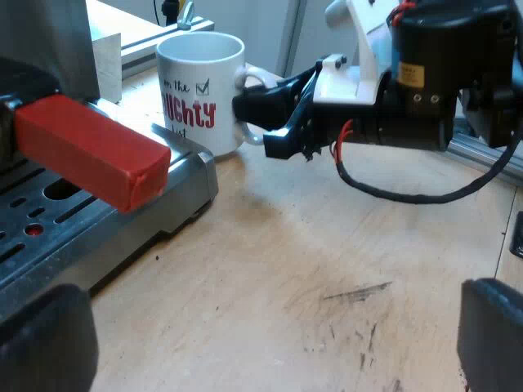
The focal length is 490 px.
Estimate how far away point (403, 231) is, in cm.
46.6
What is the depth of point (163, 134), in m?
0.418
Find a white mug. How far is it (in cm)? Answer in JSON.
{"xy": [204, 71], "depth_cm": 42.3}
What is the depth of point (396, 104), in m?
0.351
